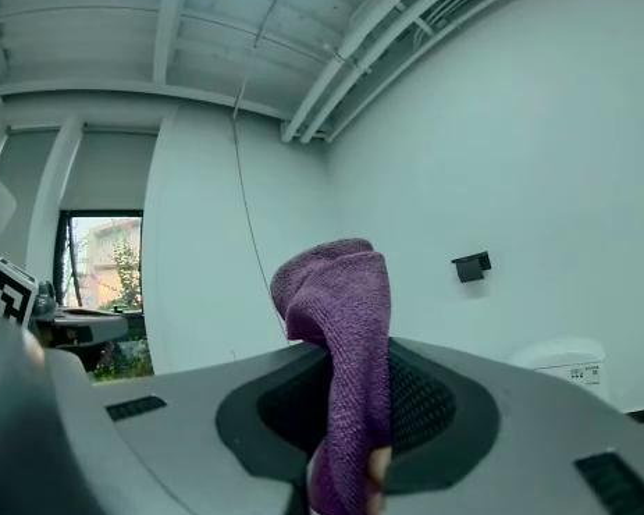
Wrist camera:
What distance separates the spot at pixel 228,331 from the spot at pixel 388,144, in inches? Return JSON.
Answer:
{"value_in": 70.3}
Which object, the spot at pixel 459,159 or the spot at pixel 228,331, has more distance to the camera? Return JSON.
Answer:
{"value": "spot at pixel 228,331"}
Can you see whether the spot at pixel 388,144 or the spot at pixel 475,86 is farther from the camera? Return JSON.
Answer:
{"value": "spot at pixel 388,144"}
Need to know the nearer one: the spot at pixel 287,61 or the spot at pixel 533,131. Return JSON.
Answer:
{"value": "spot at pixel 533,131"}
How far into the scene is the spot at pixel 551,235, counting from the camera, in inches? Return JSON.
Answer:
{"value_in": 24.8}
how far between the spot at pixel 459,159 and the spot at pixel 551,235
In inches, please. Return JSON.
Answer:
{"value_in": 26.1}
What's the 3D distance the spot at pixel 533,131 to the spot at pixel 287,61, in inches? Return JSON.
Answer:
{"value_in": 75.3}
